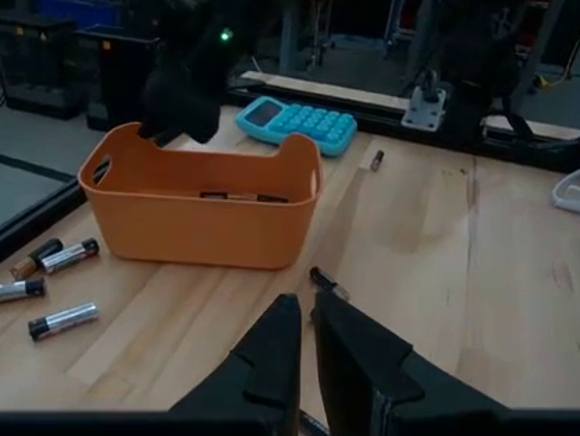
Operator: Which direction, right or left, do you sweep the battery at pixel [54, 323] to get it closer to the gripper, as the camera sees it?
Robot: right
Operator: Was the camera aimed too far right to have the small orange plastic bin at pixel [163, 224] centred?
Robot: yes
